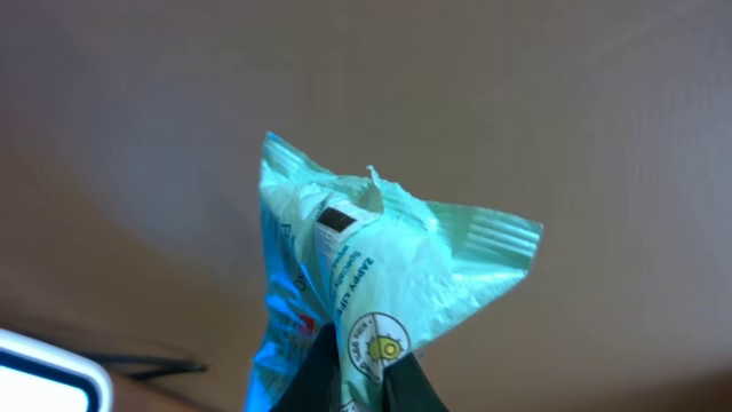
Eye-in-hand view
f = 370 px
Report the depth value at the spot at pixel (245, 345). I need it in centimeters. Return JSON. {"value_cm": 29.9}
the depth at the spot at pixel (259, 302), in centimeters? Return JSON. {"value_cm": 26.7}
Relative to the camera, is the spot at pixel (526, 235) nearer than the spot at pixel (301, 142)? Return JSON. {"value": true}
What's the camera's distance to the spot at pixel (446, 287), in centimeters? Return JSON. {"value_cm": 7.9}
